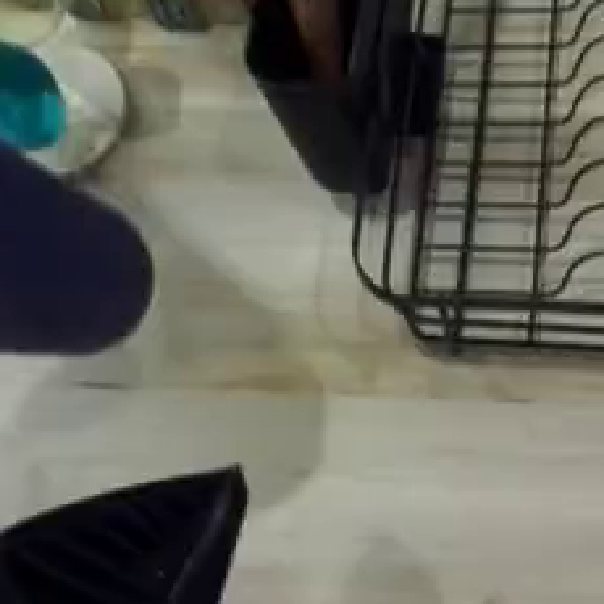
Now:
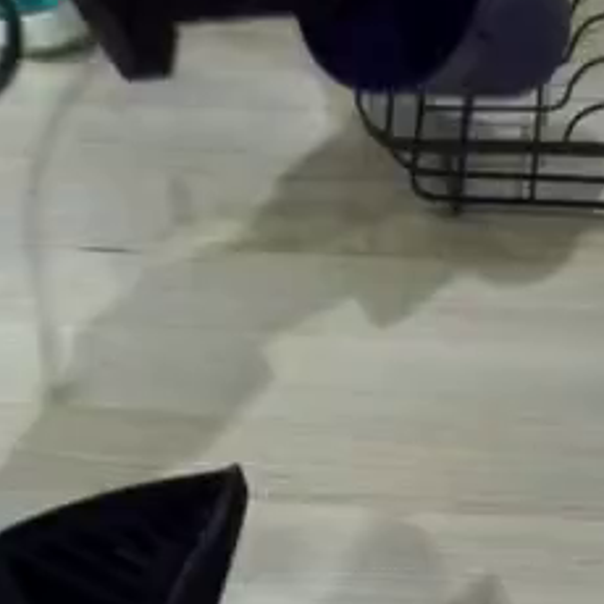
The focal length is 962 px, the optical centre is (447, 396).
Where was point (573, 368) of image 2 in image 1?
[573, 516]
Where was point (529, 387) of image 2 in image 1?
[527, 535]
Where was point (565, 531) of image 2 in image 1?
out of view
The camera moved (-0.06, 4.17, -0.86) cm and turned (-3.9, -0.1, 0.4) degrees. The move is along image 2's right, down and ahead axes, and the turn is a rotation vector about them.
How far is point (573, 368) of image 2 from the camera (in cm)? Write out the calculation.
In image 1: (573, 516)
Lens distortion: small
Corrected for the turn = (573, 516) rotated by (3.9, 0.1, -0.4) degrees = (575, 449)
Disparity in y = 449 - 368 = 81 px
Pixels from centre = 449 - 396 = 53 px
Depth = (focal length · move down - pixels from centre · move ahead) / disparity = (962 · 4.17 - 53 · (-0.86)) / 81 = (4011.54 - (-45.58)) / 81 = 4057.12 / 81 = 50.1 cm
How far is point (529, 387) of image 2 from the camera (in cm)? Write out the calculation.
In image 1: (527, 535)
Lens distortion: small
Corrected for the turn = (527, 535) rotated by (3.9, 0.1, -0.4) degrees = (529, 468)
Disparity in y = 468 - 387 = 81 px
Pixels from centre = 468 - 396 = 72 px
Depth = (focal length · move down - pixels from centre · move ahead) / disparity = (962 · 4.17 - 72 · (-0.86)) / 81 = (4011.54 - (-61.92)) / 81 = 4073.46 / 81 = 50.3 cm
